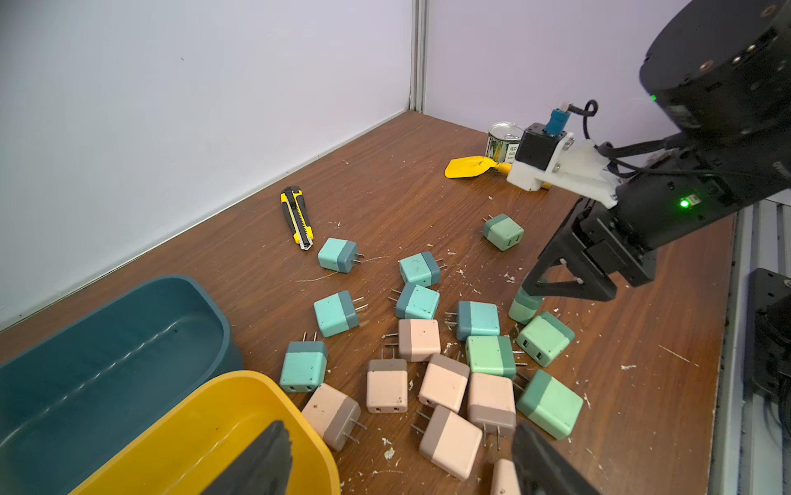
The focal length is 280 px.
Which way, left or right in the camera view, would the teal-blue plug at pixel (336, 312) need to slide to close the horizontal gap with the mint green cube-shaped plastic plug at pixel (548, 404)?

right

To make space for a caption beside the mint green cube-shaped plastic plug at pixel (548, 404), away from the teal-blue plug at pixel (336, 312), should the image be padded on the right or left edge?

right

